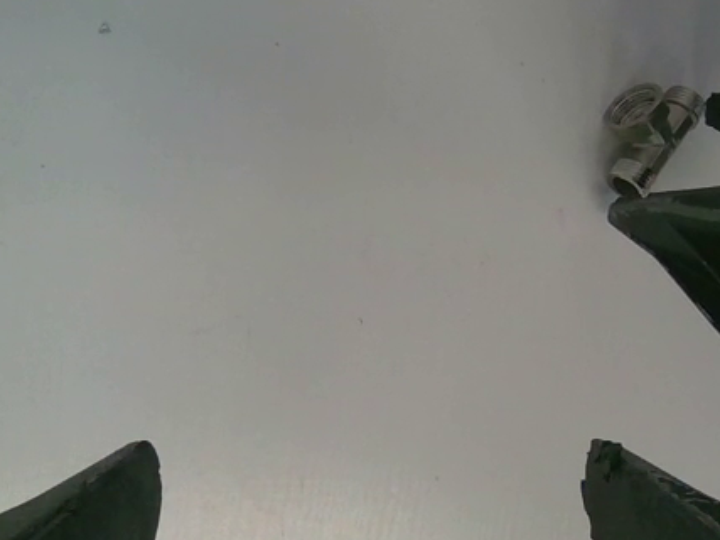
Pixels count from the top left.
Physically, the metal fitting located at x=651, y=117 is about 0.05 metres in length.
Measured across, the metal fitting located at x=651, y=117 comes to 0.03 metres.
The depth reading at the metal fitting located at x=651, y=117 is 0.32 metres.
